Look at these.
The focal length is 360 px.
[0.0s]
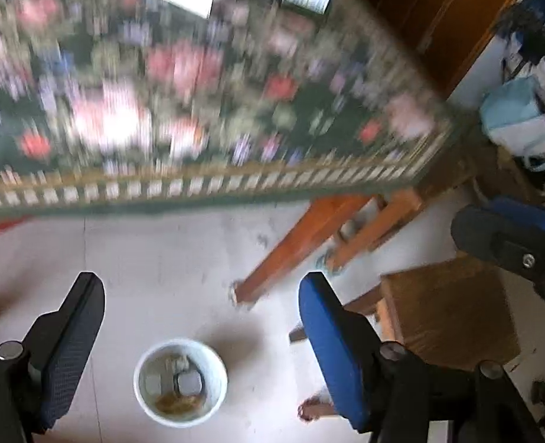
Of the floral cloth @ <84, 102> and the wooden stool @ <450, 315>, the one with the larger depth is the wooden stool.
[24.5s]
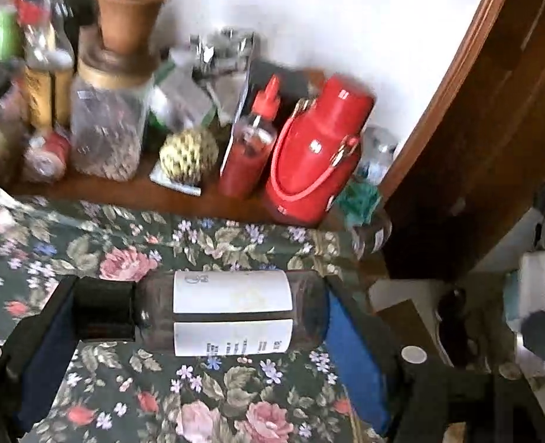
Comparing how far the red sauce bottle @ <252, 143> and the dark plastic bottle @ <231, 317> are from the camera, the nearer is the dark plastic bottle.
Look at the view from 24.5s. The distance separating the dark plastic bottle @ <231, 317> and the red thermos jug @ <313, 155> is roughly 34.4 centimetres.
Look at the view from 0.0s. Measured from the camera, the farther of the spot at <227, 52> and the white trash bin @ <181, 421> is the white trash bin @ <181, 421>.
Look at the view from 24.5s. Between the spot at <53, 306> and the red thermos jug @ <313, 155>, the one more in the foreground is the spot at <53, 306>.
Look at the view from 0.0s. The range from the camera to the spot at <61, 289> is 78.1 centimetres.
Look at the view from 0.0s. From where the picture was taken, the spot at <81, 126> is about 20.1 centimetres away.
